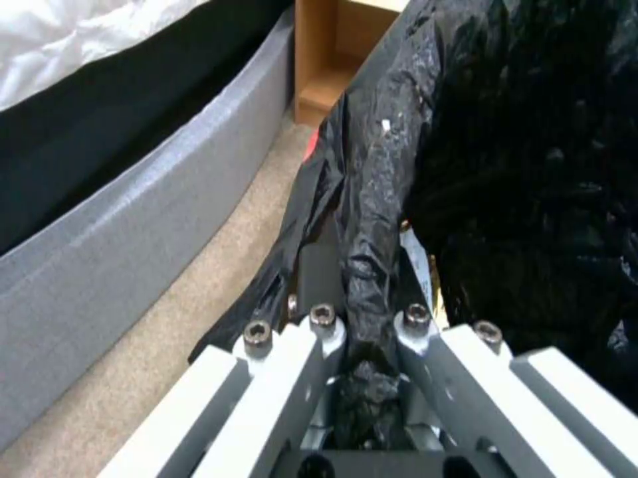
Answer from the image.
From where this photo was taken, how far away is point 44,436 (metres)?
0.453 metres

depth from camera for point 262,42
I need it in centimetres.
78.1 centimetres

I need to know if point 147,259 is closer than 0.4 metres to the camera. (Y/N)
N

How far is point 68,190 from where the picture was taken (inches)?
16.9 inches

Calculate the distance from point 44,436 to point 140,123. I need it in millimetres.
363 millimetres

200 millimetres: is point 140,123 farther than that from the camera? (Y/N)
Y

